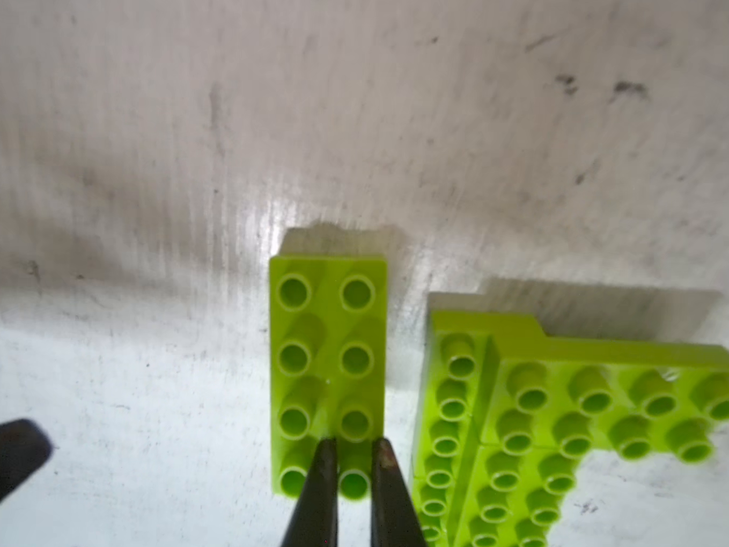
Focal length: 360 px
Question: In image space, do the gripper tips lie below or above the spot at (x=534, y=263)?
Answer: below

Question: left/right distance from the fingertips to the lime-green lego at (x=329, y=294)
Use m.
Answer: 0.007 m left

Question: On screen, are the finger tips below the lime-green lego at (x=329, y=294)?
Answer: yes

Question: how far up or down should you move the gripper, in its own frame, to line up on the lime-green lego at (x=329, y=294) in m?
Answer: 0.038 m up

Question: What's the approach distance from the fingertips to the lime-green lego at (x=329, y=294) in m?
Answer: roughly 0.017 m

